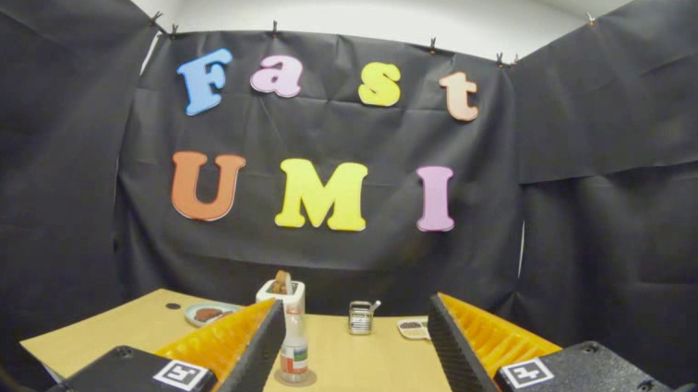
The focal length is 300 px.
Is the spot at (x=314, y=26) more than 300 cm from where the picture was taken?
no
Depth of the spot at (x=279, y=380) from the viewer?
About 53.6 cm from the camera.
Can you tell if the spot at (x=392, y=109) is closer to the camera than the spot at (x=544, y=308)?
no
